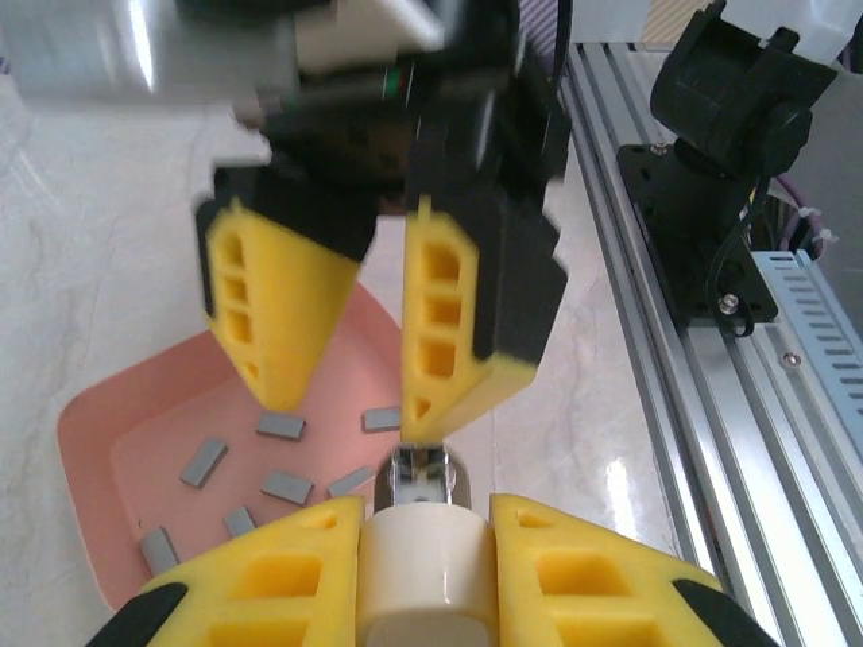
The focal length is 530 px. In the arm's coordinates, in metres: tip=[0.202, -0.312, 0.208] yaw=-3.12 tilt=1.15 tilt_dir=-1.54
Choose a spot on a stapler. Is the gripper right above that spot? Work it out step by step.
Stapler: at (421, 475)
Going straight down, the gripper lands at: (428, 525)
Gap right in the image ≈ -0.001 m
Gap up in the image ≈ 0.006 m
Image right, in the arm's axes = (cos(yaw), sin(yaw)) = (cos(-3.12), sin(-3.12)) = (-1.000, -0.022)
Image up, in the arm's axes = (-sin(yaw), cos(yaw)) = (0.022, -1.000)
Move = gap right × image right + gap up × image up = -0.001 × (-1.000, -0.022) + 0.006 × (0.022, -1.000) = (0.001, -0.006) m
New position = tip + move = (0.202, -0.312) + (0.001, -0.006) = (0.203, -0.318) m
Distance to move = √(0.001² + (-0.006)²) = 0.006 m
Lined up (within 0.02 m)? 0.006 < 0.02, so yes
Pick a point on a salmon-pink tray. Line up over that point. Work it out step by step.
Salmon-pink tray: at (89, 422)
Going straight down, the gripper lands at: (428, 525)
Gap right in the image ≈ -0.188 m
Gap up in the image ≈ 0.112 m
Image right, in the arm's axes = (cos(yaw), sin(yaw)) = (cos(-3.12), sin(-3.12)) = (-1.000, -0.022)
Image up, in the arm's axes = (-sin(yaw), cos(yaw)) = (0.022, -1.000)
Move = gap right × image right + gap up × image up = -0.188 × (-1.000, -0.022) + 0.112 × (0.022, -1.000) = (0.190, -0.108) m
New position = tip + move = (0.202, -0.312) + (0.190, -0.108) = (0.392, -0.420) m
Distance to move = √(0.190² + (-0.108)²) = 0.219 m
Lined up already (within 0.02 m)? 0.219 ≥ 0.02, so no
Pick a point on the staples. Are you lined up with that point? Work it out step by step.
Staples: at (279, 426)
Going straight down, the gripper lands at: (428, 525)
Gap right in the image ≈ -0.089 m
Gap up in the image ≈ 0.120 m
Image right, in the arm's axes = (cos(yaw), sin(yaw)) = (cos(-3.12), sin(-3.12)) = (-1.000, -0.022)
Image up, in the arm's axes = (-sin(yaw), cos(yaw)) = (0.022, -1.000)
Move = gap right × image right + gap up × image up = -0.089 × (-1.000, -0.022) + 0.120 × (0.022, -1.000) = (0.092, -0.118) m
New position = tip + move = (0.202, -0.312) + (0.092, -0.118) = (0.294, -0.430) m
Distance to move = √(0.092² + (-0.118)²) = 0.150 m
Lined up (within 0.02 m)? 0.150 ≥ 0.02, so no
